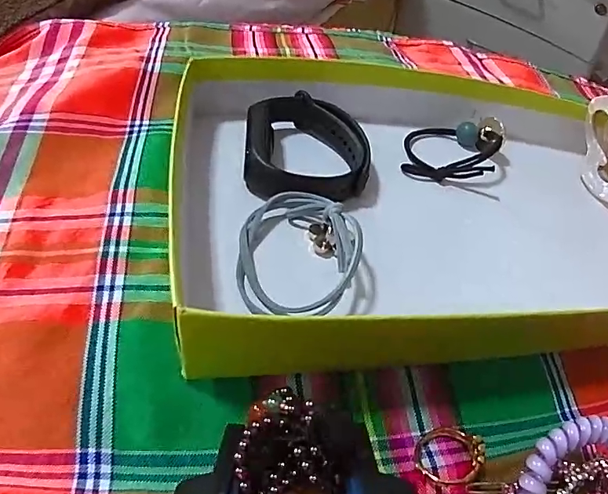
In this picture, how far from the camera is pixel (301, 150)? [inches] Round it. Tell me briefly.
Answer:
Looking through the camera, pixel (301, 150) is about 9 in away.
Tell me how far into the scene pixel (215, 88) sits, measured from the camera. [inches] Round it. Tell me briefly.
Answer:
The distance from the camera to pixel (215, 88) is 9 in.
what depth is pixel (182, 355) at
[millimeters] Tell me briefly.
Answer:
The range from the camera to pixel (182, 355) is 126 mm.
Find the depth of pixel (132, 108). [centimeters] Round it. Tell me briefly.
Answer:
Measured from the camera, pixel (132, 108) is 23 cm away.
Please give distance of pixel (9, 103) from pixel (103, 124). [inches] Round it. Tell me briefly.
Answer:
Measured point to point, pixel (9, 103) and pixel (103, 124) are 3 in apart.
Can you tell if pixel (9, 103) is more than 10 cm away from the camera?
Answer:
yep
